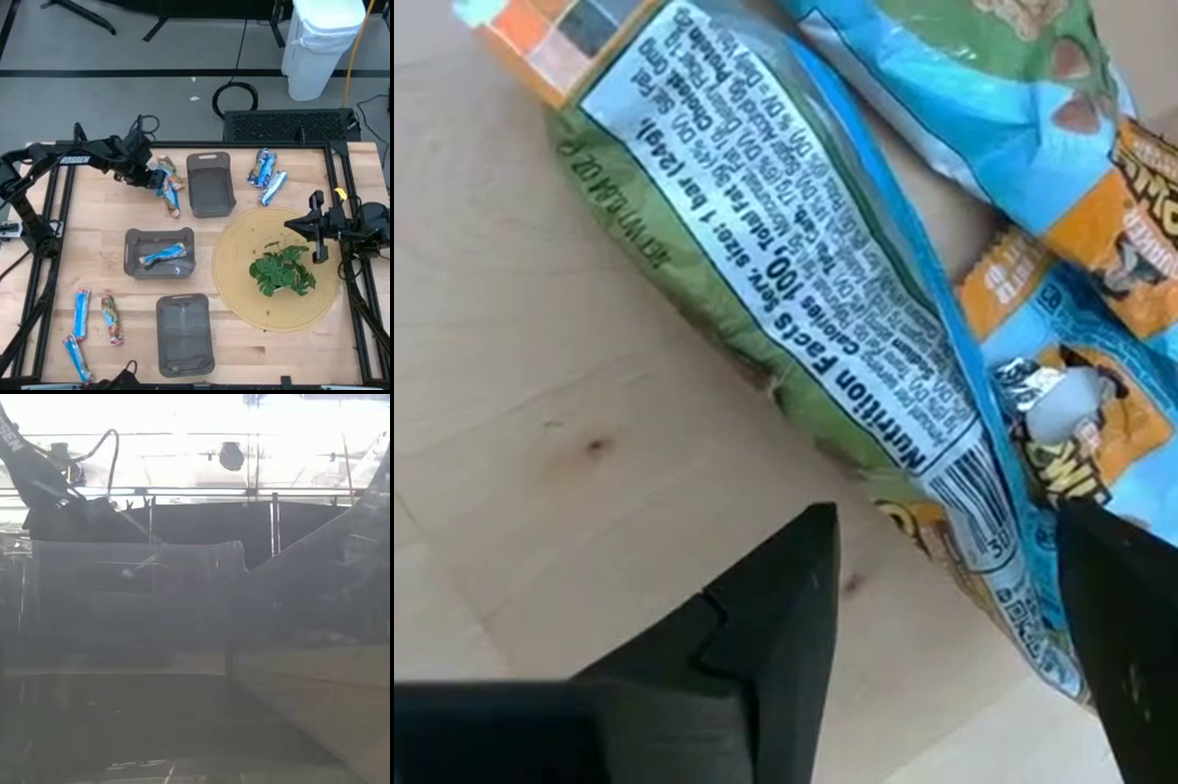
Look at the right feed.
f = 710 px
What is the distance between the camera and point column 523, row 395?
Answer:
Somewhere near 10.9 cm.
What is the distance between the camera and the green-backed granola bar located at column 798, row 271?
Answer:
Somewhere near 10.1 cm.
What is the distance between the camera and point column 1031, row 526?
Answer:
Somewhere near 11.2 cm.
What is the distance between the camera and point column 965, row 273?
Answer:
Somewhere near 12.5 cm.
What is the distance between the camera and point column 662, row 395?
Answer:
Somewhere near 11.4 cm.
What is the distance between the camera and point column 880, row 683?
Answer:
Somewhere near 13.0 cm.
